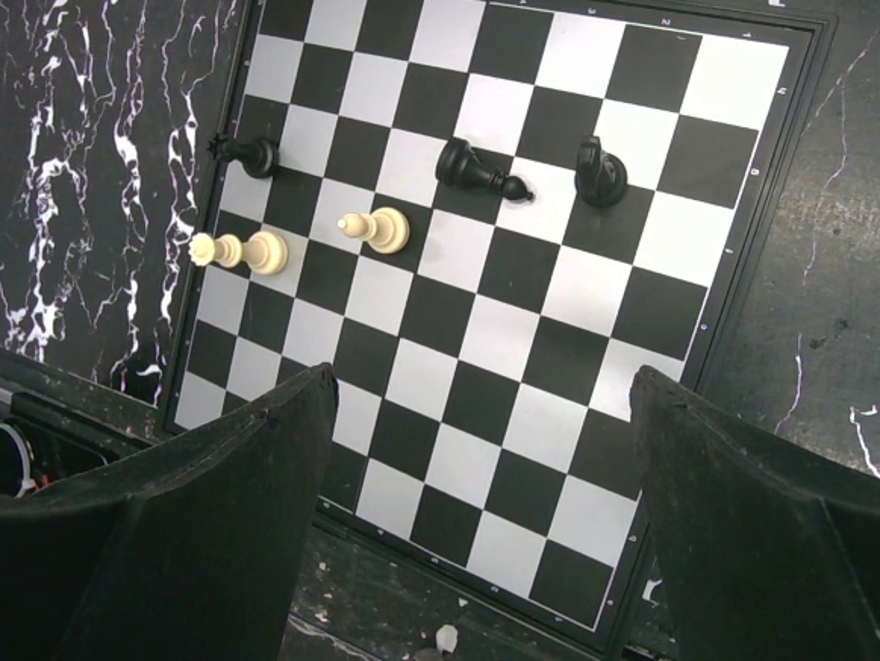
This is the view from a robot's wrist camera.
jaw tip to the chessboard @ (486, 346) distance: 15.5 cm.
